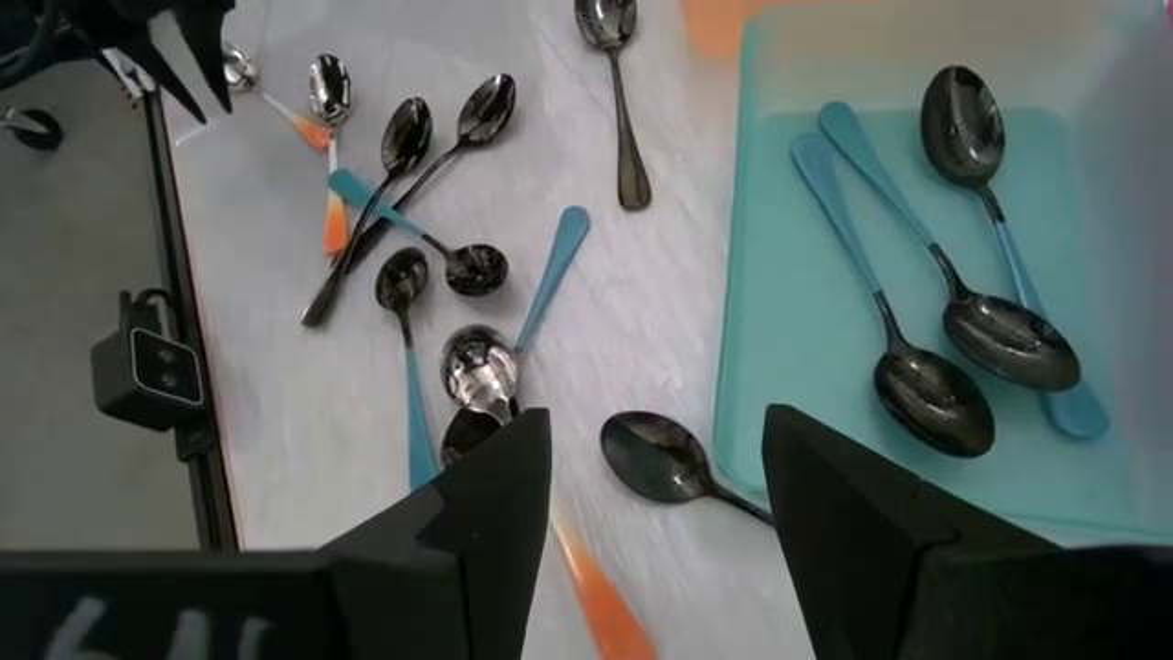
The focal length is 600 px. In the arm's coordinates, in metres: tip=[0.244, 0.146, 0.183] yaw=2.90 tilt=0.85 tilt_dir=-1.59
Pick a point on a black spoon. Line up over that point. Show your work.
Black spoon: at (662, 455)
Going straight down, the gripper lands at: (713, 552)
Error right in the image: about -0.019 m
Error up in the image: about 0.041 m
Image right, in the arm's axes = (cos(yaw), sin(yaw)) = (cos(2.90), sin(2.90)) = (-0.971, 0.239)
Image up, in the arm's axes = (-sin(yaw), cos(yaw)) = (-0.239, -0.971)
Move = error right * image right + error up * image up = -0.019 * (-0.971, 0.239) + 0.041 * (-0.239, -0.971) = (0.009, -0.044) m
Goal = tip + move = (0.244, 0.146) + (0.009, -0.044) = (0.253, 0.102) m
Distance to move = sqrt(0.009^2 + (-0.044)^2) = 0.045 m
Lined up to begin with (within 0.02 m)? 0.045 >= 0.02, so no
